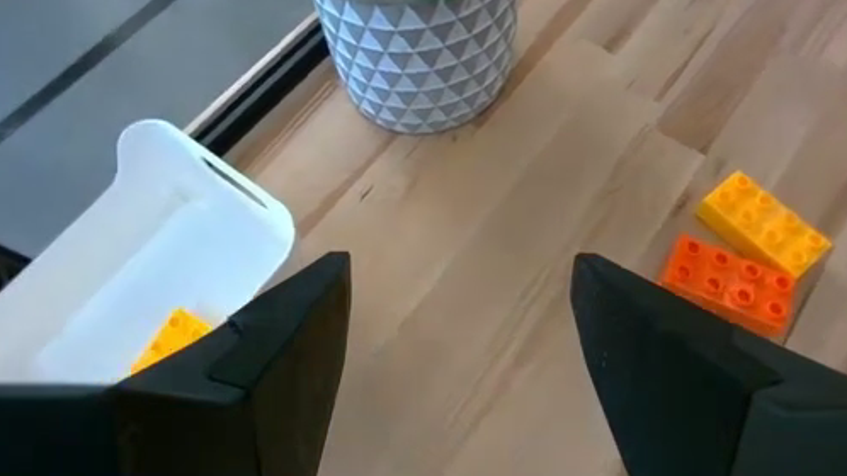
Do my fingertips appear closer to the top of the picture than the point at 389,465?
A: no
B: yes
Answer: B
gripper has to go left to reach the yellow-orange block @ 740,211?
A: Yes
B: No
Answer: B
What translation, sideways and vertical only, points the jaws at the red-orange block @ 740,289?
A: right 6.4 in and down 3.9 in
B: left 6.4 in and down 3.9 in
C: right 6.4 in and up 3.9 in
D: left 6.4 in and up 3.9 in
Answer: A
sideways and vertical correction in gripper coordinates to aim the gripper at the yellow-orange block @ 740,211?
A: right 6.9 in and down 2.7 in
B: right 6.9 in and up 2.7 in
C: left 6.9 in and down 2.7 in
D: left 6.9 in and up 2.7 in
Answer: A
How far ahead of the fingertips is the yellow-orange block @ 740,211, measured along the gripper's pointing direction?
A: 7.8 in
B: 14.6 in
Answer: A
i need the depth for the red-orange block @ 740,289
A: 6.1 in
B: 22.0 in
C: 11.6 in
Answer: C
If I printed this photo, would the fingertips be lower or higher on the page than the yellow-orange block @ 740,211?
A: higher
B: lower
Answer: B
